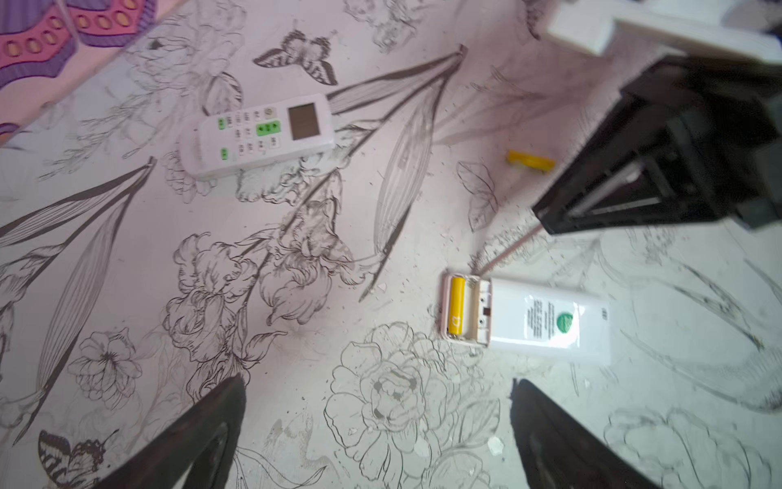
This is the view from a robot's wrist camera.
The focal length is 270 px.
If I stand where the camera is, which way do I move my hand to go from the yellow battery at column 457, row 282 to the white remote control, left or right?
left

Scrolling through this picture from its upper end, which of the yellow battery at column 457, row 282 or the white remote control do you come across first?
the white remote control

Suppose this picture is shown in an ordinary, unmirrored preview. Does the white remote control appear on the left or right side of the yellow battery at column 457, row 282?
left

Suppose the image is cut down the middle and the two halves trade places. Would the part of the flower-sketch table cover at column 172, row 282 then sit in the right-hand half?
yes

